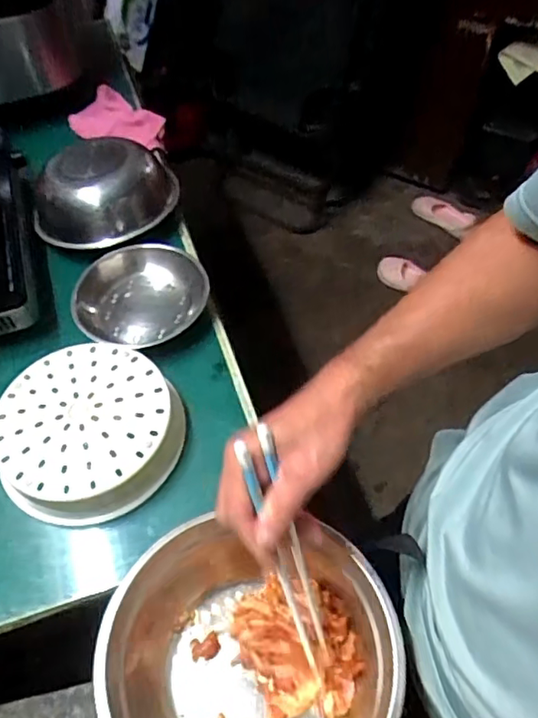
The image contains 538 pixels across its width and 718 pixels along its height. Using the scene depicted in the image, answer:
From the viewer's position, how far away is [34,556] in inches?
22.37

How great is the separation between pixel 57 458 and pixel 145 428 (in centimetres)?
9.3

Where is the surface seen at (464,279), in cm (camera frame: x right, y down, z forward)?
(14.5, -5.9, 42.0)

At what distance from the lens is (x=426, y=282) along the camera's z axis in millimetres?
432

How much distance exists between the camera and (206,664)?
49.5cm

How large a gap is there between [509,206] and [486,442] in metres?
0.17

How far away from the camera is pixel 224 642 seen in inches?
19.86

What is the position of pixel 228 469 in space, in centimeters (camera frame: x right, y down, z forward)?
(-2.9, 7.7, 39.6)

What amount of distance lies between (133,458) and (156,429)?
0.127ft

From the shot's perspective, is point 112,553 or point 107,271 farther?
point 107,271

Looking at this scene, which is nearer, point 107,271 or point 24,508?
point 24,508

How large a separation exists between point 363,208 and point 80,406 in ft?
6.02

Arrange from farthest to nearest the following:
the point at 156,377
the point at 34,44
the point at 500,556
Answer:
the point at 34,44
the point at 156,377
the point at 500,556

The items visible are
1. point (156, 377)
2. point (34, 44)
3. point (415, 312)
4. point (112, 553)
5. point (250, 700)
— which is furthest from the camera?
point (34, 44)

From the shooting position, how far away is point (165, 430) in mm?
594

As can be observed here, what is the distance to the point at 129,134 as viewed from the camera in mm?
1020

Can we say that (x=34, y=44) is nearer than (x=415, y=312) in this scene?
No

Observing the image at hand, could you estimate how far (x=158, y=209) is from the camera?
86.0 cm

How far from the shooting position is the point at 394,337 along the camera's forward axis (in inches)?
16.12

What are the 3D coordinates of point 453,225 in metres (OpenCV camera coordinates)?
(0.709, -0.514, 2.187)

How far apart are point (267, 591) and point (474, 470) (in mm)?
224

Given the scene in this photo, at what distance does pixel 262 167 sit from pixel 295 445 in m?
2.37

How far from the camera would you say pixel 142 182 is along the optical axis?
2.696ft
